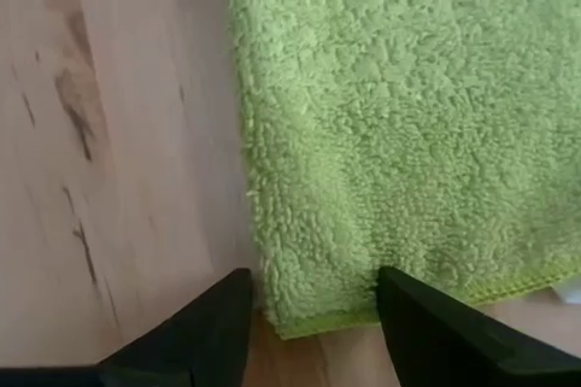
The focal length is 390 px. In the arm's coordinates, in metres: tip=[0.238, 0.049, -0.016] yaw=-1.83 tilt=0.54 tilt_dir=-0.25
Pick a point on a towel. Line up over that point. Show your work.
Towel: pixel (452, 116)
Going straight down, the gripper lands at: (319, 283)
Gap right in the picture: about 0.041 m
Gap up in the picture: about 0.049 m
Picture right, in the arm's axes = (cos(yaw), sin(yaw)) = (cos(-1.83), sin(-1.83)) = (-0.256, -0.967)
Picture up, in the arm's axes = (-sin(yaw), cos(yaw)) = (0.967, -0.256)
Move = gap right * picture right + gap up * picture up = 0.041 * (-0.256, -0.967) + 0.049 * (0.967, -0.256) = (0.037, -0.052) m
New position = tip + move = (0.238, 0.049) + (0.037, -0.052) = (0.275, -0.003) m
Distance to move = sqrt(0.037^2 + (-0.052)^2) = 0.064 m
Already lined up (within 0.02 m)? 0.064 >= 0.02, so no
